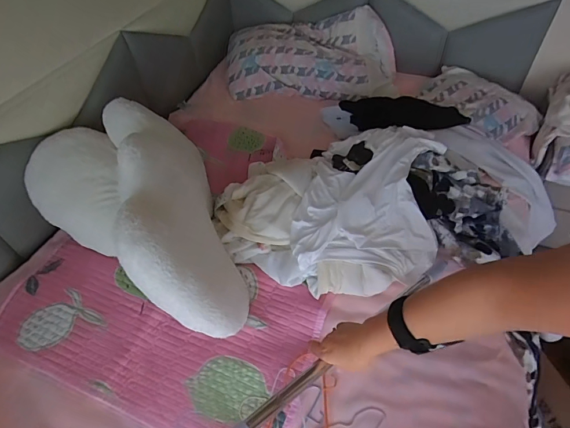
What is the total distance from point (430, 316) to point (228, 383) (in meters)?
0.48

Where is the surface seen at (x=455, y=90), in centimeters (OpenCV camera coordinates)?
(58.1, -42.3, 128.5)

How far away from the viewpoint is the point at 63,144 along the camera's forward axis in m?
0.91

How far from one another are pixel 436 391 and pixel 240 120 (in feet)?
3.25

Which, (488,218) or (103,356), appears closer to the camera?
(103,356)

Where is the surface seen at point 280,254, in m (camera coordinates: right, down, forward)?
(-0.012, 0.095, 0.891)

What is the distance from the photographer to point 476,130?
1140 millimetres

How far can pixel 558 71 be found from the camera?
1297mm

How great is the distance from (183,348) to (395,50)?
1227 mm

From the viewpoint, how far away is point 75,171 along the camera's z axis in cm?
89.3

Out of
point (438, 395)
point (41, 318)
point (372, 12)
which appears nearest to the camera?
point (438, 395)

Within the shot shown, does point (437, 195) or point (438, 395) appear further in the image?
point (437, 195)

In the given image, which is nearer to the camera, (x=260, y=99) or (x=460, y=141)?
(x=460, y=141)

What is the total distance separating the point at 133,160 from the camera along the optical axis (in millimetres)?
734

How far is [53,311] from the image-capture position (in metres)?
0.84

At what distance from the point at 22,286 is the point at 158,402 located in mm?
456

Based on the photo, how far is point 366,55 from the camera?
1.38 metres

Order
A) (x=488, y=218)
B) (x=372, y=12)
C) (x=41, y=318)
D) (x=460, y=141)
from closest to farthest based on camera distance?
(x=41, y=318), (x=488, y=218), (x=460, y=141), (x=372, y=12)

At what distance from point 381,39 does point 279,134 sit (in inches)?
20.03

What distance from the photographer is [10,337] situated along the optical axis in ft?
2.64

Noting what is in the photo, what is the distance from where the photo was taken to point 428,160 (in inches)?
36.86

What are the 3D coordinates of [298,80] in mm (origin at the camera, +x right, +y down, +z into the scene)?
(48, -470, 1329)

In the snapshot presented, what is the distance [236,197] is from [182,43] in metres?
0.65
